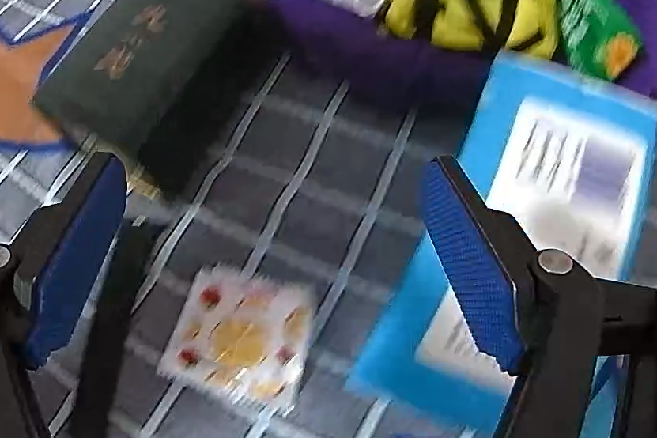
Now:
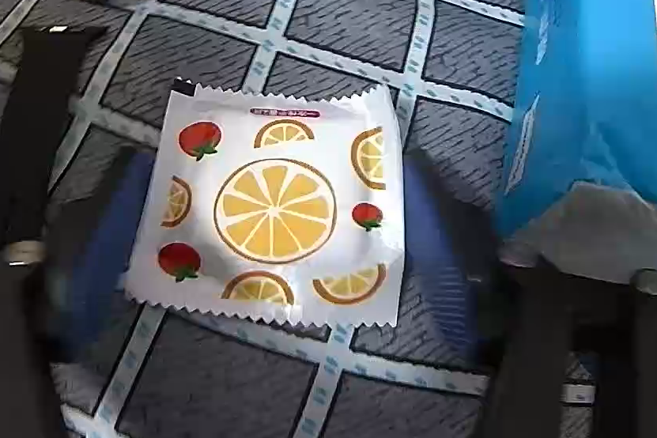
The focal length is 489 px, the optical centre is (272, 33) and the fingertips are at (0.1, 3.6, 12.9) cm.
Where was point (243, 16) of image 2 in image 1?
[249, 223]
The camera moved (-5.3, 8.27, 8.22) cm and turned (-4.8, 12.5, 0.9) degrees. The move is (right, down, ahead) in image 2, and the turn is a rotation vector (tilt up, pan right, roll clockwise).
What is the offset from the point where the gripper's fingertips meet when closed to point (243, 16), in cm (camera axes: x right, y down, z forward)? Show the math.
In image 1: (249, 223)
Lens distortion: too large to triangulate
Estimated depth ≈ 15.0 cm
Right of the camera = (x - centre x) × depth / focal length = (243 - 272) × 15.0 / 489 = -0.9 cm
Down from the camera = (y - centre y) × depth / focal length = (16 - 33) × 15.0 / 489 = -0.5 cm
From the fingertips = (right, down, depth) - fingertips = (-0.9, -0.5, 15.0) - (0.1, 3.6, 12.9) = (-1.0, -4.1, 2.1) cm
Would closing now pinch that exact spot? no
